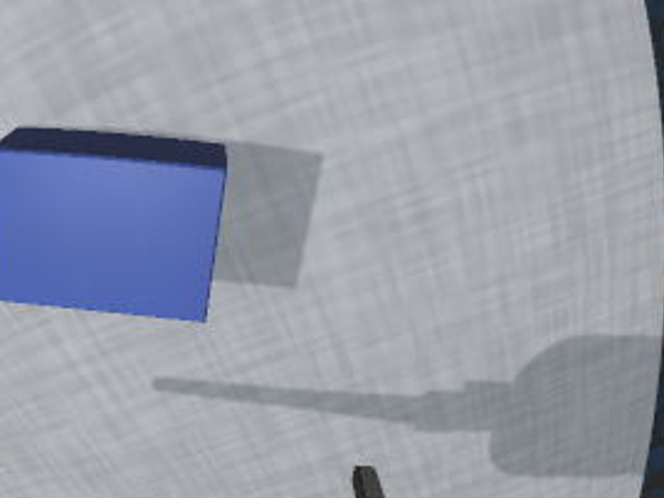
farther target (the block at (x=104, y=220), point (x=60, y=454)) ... Point (x=60, y=454)
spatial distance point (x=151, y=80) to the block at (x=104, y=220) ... 3 cm
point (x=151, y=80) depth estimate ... 12 cm
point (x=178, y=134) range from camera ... 13 cm
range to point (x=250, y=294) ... 15 cm
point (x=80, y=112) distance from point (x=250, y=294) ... 6 cm
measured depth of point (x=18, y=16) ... 11 cm
